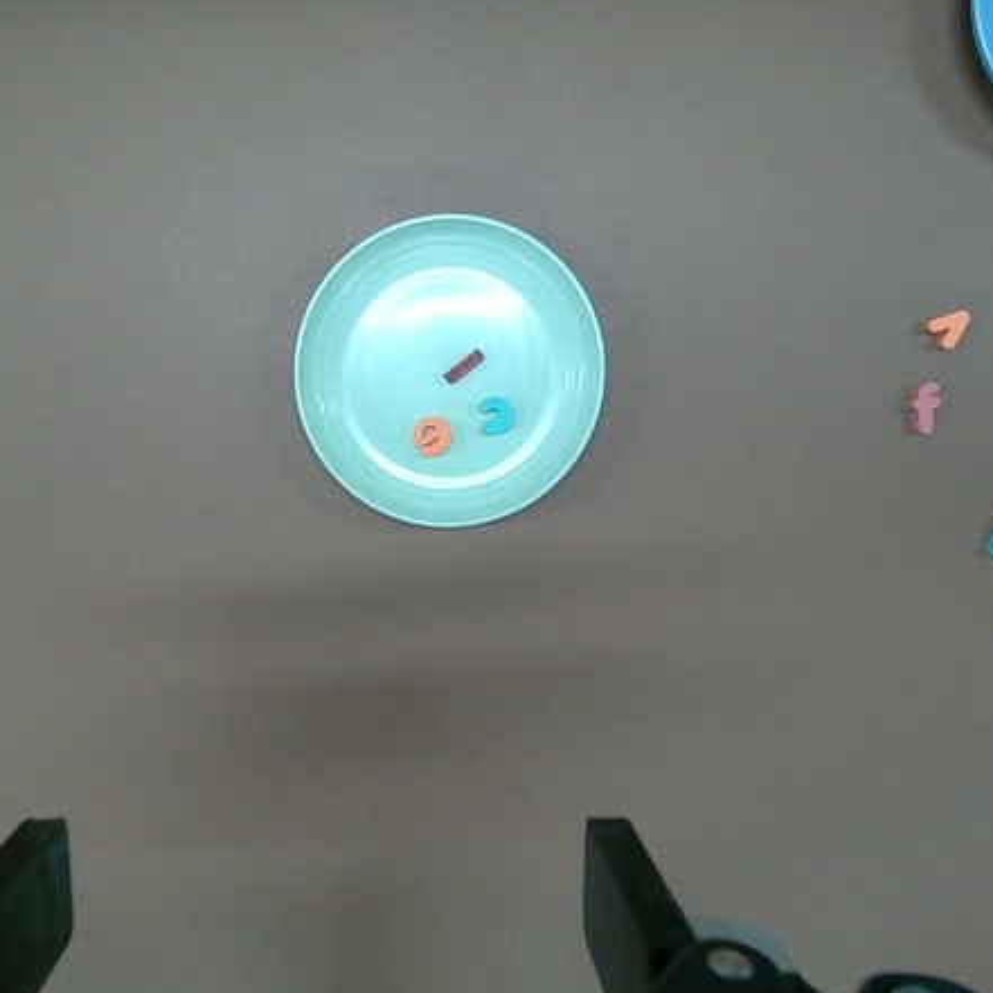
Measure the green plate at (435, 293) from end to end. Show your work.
True size ~ 19.8 cm
Endpoints: (450, 215), (450, 525)
Size in pixels = 525 - 215 = 310 px
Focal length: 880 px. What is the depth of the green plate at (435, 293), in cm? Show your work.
Depth = focal length * true size / size in pixels = 880 * 19.8 / 310 = 56.2 cm
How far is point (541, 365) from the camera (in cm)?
56.9
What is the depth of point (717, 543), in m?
0.591
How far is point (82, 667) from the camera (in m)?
0.616
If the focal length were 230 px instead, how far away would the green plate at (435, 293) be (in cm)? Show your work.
Depth = focal length * true size / size in pixels = 230 * 19.8 / 310 = 14.7 cm
